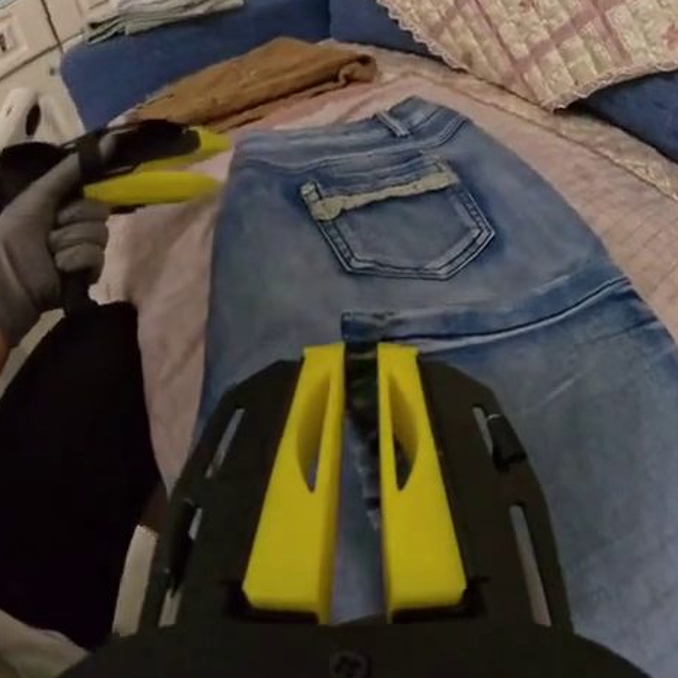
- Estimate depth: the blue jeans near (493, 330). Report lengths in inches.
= 9.4
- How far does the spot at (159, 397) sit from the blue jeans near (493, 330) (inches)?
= 9.8
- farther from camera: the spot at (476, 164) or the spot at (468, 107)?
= spot at (468, 107)
